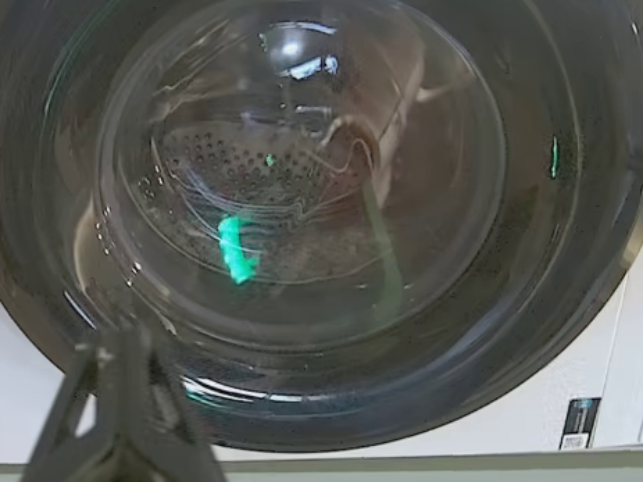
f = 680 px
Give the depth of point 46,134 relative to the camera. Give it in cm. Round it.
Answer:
45 cm.
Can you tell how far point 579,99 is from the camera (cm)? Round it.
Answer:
47 cm.
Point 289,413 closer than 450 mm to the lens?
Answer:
No.
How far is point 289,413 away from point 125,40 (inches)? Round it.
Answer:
13 in.
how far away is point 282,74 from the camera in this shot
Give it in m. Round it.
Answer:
0.48 m.
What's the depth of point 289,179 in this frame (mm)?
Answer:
529 mm.
